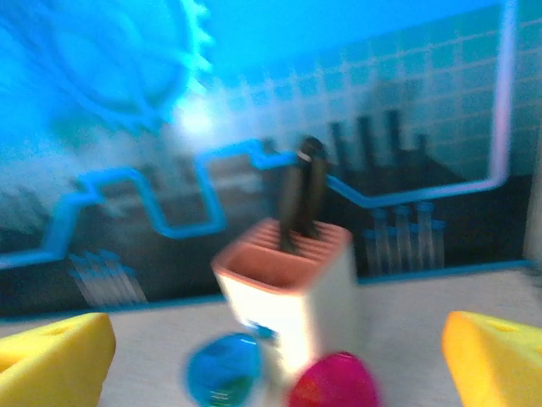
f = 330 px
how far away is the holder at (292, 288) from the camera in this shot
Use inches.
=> Around 13.1 inches
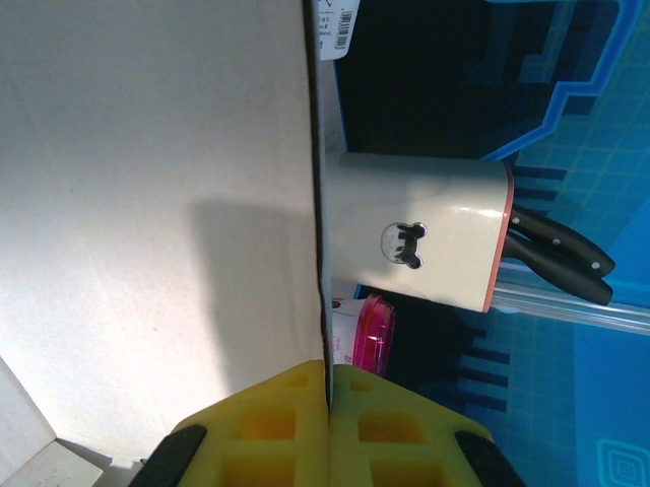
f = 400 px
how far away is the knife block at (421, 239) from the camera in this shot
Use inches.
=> Around 14.0 inches
